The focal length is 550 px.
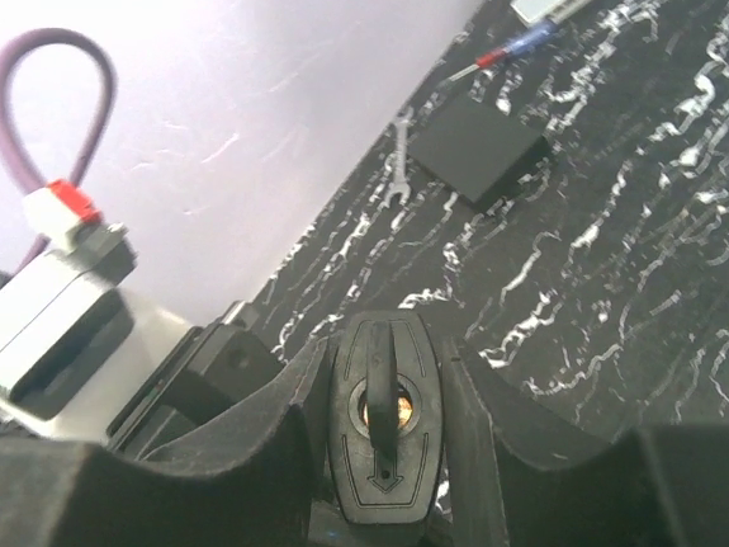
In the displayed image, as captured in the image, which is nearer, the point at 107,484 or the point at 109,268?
the point at 107,484

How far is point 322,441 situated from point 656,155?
476 millimetres

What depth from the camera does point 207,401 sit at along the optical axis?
19.8cm

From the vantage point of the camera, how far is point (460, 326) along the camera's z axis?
523 millimetres

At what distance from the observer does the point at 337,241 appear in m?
0.717

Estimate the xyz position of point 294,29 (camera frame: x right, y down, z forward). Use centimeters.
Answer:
(-9.1, -32.1, 73.1)

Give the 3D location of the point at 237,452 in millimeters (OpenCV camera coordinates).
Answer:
(-17, 24, 74)

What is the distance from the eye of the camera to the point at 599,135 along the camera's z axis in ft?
1.769

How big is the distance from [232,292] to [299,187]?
0.183 m

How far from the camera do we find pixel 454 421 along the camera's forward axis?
0.397 feet

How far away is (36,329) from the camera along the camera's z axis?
16.5cm

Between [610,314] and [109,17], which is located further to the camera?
[109,17]

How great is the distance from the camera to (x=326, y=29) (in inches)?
29.63

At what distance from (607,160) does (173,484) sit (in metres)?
0.547

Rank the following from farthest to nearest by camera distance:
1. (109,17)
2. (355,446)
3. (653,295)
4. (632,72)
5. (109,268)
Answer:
(109,17)
(632,72)
(653,295)
(109,268)
(355,446)

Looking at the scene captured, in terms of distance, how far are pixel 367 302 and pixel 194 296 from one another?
295mm

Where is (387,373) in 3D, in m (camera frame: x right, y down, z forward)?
(0.005, 0.022, 0.120)

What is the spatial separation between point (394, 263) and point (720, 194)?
12.87 inches

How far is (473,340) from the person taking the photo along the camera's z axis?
50.7cm

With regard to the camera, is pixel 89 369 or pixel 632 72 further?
pixel 632 72

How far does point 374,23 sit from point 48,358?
0.734m

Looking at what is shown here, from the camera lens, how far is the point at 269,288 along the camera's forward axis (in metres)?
0.758

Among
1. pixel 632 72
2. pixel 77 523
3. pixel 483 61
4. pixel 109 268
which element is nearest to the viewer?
pixel 77 523
